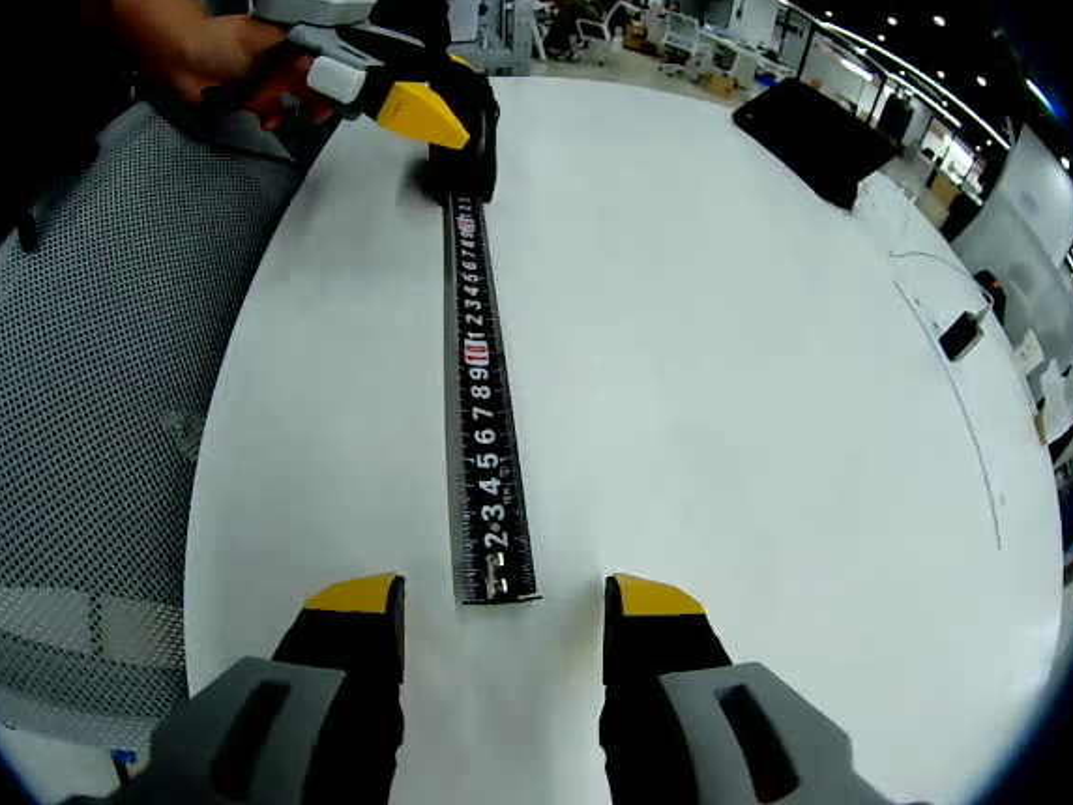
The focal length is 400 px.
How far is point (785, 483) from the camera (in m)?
0.151
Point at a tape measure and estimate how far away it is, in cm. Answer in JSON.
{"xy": [493, 523], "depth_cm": 13.4}
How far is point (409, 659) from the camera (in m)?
0.116
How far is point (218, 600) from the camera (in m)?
0.118
